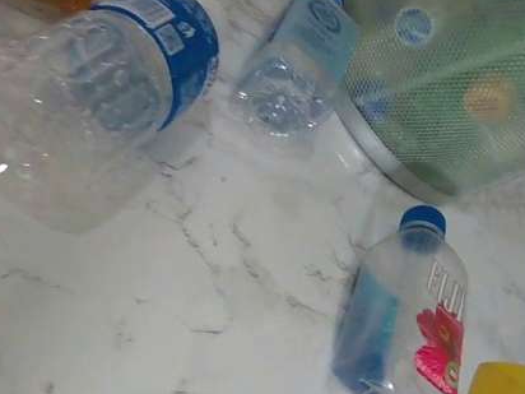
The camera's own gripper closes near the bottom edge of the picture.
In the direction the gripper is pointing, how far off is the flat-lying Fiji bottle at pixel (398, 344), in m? 0.122 m
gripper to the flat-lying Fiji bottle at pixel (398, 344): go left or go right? right
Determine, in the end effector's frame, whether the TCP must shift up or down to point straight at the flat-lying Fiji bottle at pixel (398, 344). down
